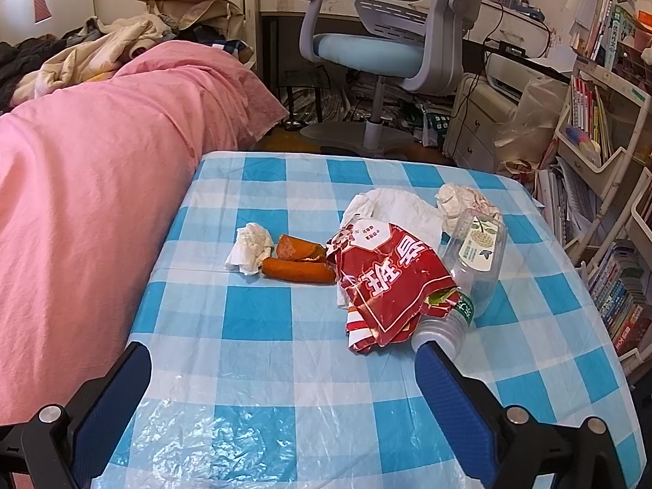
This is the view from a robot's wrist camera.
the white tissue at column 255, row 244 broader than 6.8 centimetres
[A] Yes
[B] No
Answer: [B]
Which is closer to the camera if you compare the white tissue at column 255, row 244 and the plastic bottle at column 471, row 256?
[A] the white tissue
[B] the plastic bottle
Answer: [B]
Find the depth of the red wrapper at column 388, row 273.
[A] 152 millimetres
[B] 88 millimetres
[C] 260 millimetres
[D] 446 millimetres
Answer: [C]
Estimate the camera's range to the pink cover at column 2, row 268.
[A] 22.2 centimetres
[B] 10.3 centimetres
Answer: [A]
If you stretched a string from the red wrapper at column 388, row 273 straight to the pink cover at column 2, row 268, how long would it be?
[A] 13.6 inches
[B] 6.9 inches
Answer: [A]
